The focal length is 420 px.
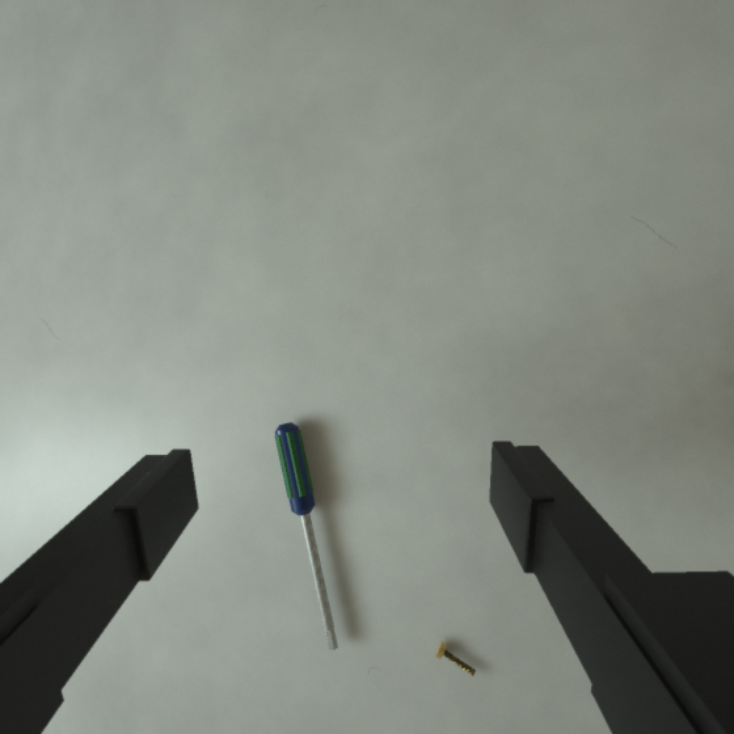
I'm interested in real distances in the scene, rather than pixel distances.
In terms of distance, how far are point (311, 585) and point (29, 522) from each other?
20.9cm

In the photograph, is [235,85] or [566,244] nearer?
[566,244]

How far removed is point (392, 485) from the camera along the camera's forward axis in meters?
0.219

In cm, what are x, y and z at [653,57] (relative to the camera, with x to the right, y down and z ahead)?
(13.0, -14.1, 19.2)

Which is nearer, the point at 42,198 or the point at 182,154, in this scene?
the point at 182,154

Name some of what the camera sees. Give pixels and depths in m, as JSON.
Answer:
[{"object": "bolt", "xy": [452, 658], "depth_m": 0.203}, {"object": "screwdriver", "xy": [302, 506], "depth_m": 0.219}]

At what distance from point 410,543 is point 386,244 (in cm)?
15.5

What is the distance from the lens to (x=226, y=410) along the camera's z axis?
24.8 cm

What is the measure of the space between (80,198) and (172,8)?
135 millimetres

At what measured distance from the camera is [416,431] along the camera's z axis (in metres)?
0.216

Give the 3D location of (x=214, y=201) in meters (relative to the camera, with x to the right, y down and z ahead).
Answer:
(-0.092, -0.100, 0.255)

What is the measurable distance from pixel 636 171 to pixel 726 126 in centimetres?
3.8

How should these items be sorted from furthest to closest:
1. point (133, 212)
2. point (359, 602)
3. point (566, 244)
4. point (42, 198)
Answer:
point (42, 198)
point (133, 212)
point (359, 602)
point (566, 244)

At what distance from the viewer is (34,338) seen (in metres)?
0.293

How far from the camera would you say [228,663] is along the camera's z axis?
242mm

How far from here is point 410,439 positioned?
217mm

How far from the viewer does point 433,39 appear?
0.724 feet

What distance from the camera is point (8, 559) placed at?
0.293 meters
